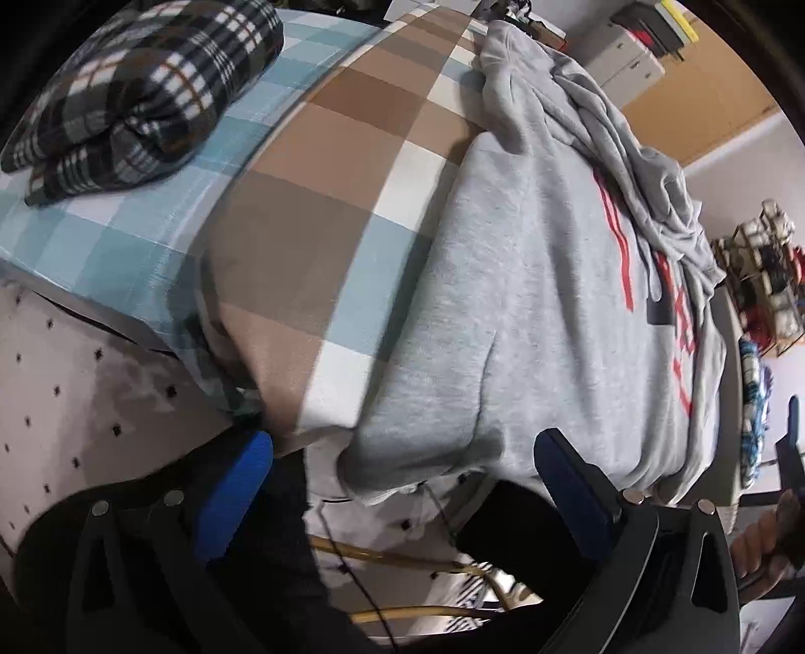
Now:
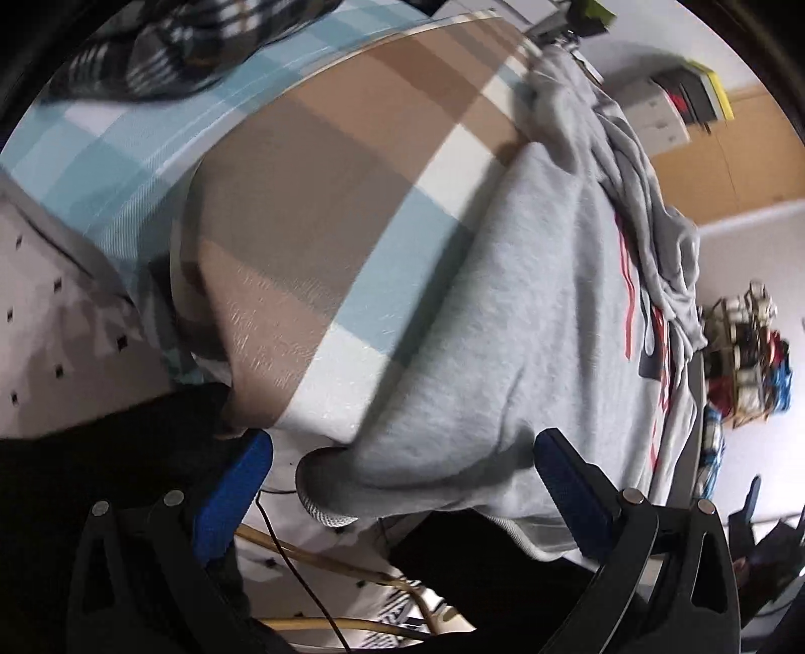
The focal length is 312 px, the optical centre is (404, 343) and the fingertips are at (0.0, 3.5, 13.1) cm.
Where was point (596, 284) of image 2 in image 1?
[571, 249]
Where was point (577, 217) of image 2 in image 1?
[542, 190]
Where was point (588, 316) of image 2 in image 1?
[567, 281]
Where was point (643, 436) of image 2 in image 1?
[663, 383]
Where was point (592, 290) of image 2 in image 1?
[567, 256]
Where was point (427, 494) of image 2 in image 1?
[428, 463]
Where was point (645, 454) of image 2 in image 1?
[668, 400]
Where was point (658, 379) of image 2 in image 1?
[672, 323]
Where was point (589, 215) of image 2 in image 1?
[554, 184]
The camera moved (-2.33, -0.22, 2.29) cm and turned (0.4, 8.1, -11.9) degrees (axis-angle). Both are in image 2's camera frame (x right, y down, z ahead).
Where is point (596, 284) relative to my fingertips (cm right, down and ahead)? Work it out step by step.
Same point in image 1: (571, 249)
Lens distortion: too large to triangulate
Depth ≈ 14.7 cm
Right of the camera ≈ 10.7 cm
Down from the camera ≈ -3.3 cm
From the fingertips = (right, down, depth) - fingertips = (10.7, -3.3, 14.7) - (0.0, 3.5, 13.1) = (10.7, -6.8, 1.6) cm
Between the fingers? no
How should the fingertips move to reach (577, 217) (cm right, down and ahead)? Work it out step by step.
Same point in image 1: (542, 190)
Lens distortion: too large to triangulate
Depth ≈ 15.2 cm
Right of the camera ≈ 10.2 cm
Down from the camera ≈ -7.4 cm
From the fingertips = (right, down, depth) - fingertips = (10.2, -7.4, 15.2) - (0.0, 3.5, 13.1) = (10.2, -10.9, 2.1) cm
Between the fingers? no
